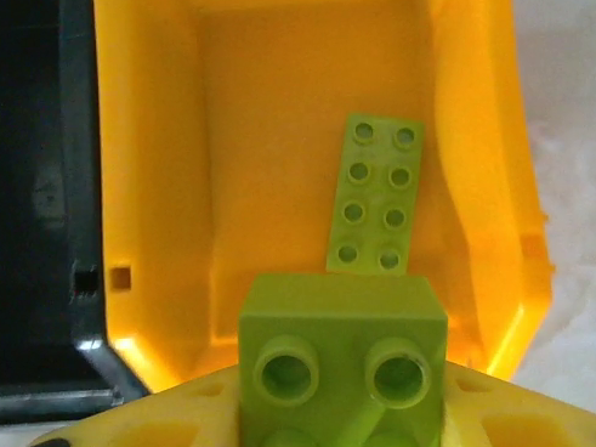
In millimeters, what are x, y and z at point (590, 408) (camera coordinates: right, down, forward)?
(126, 80, 199)

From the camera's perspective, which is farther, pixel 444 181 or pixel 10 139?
pixel 10 139

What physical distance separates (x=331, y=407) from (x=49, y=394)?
13.8 cm

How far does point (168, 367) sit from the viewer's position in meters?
0.151

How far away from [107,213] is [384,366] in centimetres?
9.5

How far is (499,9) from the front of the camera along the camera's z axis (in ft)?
0.429

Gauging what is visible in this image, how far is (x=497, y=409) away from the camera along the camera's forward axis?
0.070 metres

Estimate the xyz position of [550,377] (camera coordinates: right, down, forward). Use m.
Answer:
(0.109, 0.067, 0.201)

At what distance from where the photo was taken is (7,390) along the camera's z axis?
0.173 meters

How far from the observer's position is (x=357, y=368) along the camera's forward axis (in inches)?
2.81

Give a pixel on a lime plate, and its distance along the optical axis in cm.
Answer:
(374, 197), 18.6 cm

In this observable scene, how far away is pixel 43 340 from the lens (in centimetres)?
21.6

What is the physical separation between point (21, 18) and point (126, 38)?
112mm

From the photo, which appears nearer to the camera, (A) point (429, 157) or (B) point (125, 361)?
(B) point (125, 361)

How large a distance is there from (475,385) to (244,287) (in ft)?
0.454

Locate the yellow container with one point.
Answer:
(149, 154)

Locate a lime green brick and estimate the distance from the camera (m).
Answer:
[344, 385], 0.072 m

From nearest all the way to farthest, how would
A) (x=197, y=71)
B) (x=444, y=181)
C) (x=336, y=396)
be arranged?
(x=336, y=396) → (x=444, y=181) → (x=197, y=71)

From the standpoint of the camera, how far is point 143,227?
5.43 inches

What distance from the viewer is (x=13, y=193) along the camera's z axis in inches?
8.64
